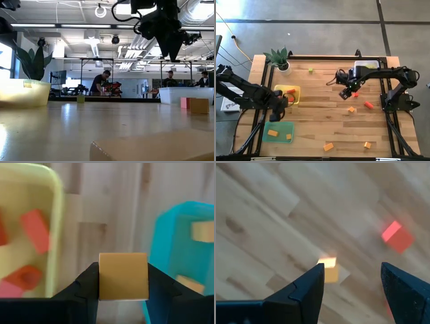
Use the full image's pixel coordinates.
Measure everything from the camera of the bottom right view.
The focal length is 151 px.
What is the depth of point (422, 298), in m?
0.06
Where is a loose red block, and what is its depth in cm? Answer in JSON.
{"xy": [398, 236], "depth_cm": 20.9}
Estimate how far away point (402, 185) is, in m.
0.21
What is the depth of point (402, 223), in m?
0.23
